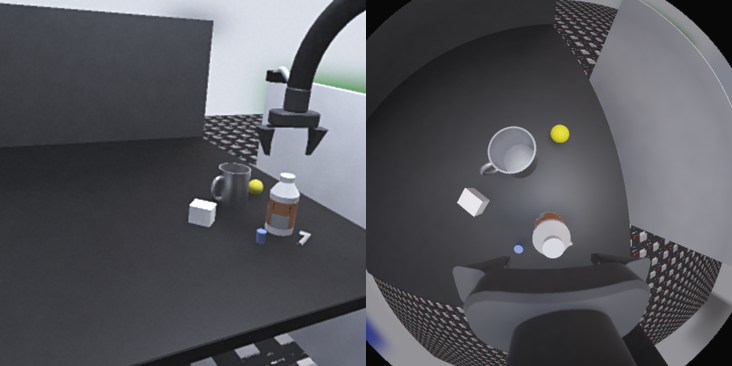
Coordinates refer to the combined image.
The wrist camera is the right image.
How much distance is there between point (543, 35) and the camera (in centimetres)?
33.2

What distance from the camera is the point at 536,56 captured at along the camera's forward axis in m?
0.324

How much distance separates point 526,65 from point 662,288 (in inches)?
100.32

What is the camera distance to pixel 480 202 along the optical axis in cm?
25.8

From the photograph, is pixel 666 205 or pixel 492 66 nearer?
pixel 492 66

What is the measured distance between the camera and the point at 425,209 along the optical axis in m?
0.288

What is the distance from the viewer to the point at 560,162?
31.1 cm

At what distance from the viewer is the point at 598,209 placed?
31.2cm

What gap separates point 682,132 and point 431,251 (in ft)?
2.942

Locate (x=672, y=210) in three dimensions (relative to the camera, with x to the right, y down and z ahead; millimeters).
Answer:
(518, 104, 432)

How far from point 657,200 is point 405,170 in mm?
1001

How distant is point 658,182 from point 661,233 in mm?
244

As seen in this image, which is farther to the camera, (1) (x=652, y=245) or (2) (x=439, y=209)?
(1) (x=652, y=245)

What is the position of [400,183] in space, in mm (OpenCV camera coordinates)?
(-492, -9, 284)

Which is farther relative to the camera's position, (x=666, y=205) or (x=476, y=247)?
(x=666, y=205)

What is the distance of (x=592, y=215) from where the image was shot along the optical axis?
310 mm

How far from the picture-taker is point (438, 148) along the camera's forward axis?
298 mm
